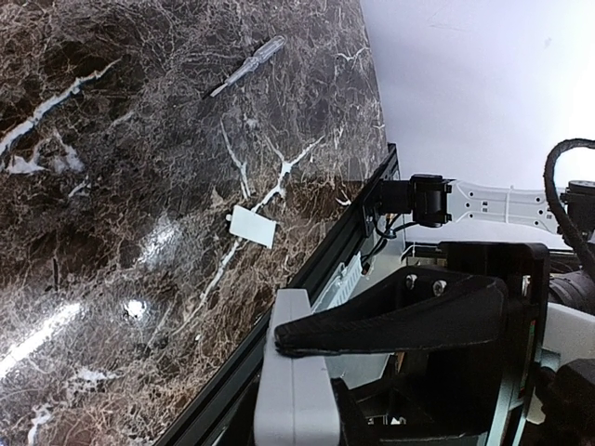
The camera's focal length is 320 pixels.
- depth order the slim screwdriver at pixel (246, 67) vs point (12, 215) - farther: slim screwdriver at pixel (246, 67)
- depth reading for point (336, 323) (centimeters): 9.8
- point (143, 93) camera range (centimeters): 17.7
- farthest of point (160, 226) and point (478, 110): point (478, 110)
